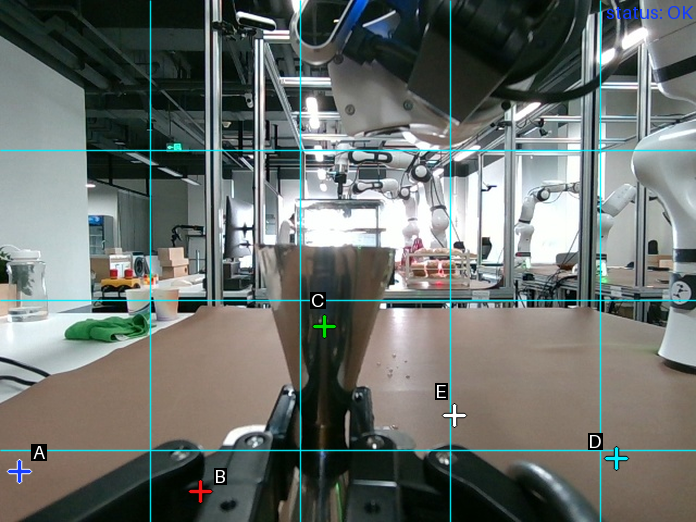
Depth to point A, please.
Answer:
Around 35.8cm
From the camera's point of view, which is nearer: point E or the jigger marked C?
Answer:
The jigger marked C
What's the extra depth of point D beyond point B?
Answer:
Around 27.3cm
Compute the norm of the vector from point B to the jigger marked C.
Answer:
Around 5.4cm
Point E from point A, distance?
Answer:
Around 41.8cm
